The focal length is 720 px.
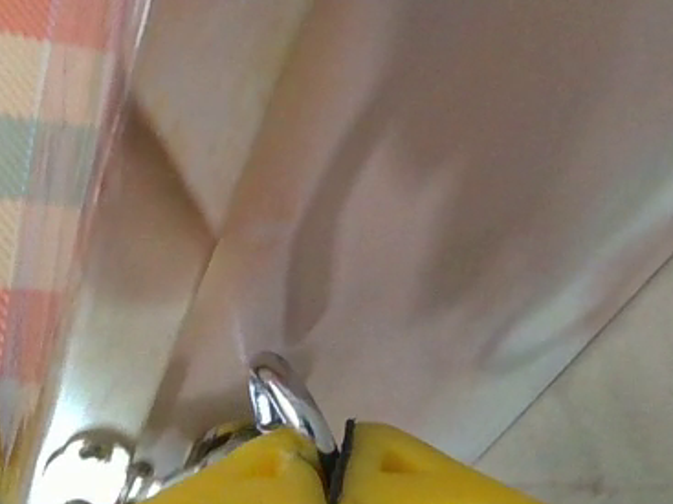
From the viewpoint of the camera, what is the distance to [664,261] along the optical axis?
0.11 m

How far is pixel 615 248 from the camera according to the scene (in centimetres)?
10.7

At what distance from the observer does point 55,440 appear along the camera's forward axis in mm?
109

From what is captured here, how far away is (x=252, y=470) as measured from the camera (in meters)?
0.08

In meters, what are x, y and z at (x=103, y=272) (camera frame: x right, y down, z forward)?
(-0.028, 0.002, 0.088)

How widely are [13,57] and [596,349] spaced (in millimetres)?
751

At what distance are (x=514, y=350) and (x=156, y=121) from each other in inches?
2.83

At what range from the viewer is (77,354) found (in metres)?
0.10

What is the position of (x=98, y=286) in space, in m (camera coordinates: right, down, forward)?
(-0.030, 0.004, 0.089)

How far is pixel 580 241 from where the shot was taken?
0.344ft

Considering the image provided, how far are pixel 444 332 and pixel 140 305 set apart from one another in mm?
48

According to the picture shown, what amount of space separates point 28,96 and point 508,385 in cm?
72.7

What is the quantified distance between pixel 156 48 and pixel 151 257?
0.093ft

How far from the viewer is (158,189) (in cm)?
8.1

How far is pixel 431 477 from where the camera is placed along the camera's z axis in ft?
0.26

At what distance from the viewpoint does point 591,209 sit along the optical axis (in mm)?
101

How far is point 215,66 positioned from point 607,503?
9.5 cm

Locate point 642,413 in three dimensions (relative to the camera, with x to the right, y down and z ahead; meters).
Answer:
(0.048, 0.025, 0.116)
